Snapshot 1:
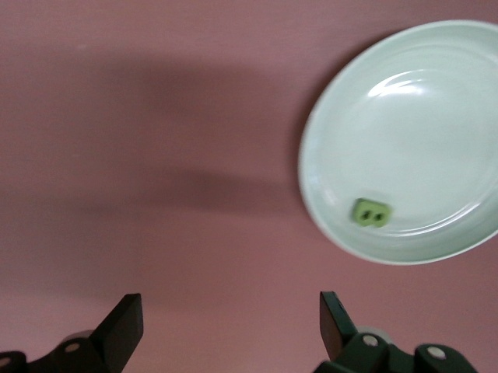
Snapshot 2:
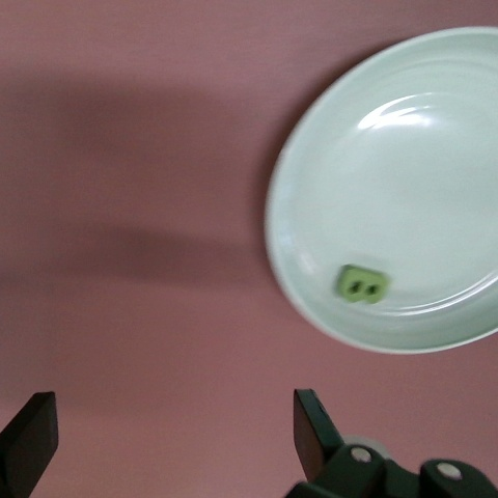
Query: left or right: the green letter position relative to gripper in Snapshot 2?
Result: right
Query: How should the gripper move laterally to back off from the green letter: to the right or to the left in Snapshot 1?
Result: left
